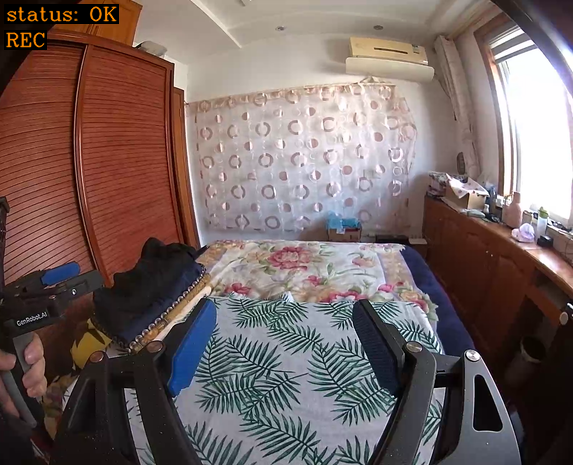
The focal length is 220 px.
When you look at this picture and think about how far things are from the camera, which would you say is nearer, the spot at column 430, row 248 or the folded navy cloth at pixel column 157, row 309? folded navy cloth at pixel column 157, row 309
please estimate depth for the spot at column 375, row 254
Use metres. 1.3
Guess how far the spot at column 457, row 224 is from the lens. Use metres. 1.4
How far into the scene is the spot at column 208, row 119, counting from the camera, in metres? 2.0
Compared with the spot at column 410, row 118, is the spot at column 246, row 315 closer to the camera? yep
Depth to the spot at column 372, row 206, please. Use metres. 2.0
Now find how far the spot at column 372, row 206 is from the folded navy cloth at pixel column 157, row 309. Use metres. 2.0
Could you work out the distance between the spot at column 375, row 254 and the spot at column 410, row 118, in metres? 1.4
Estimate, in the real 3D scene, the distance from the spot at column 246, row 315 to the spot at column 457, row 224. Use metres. 1.7
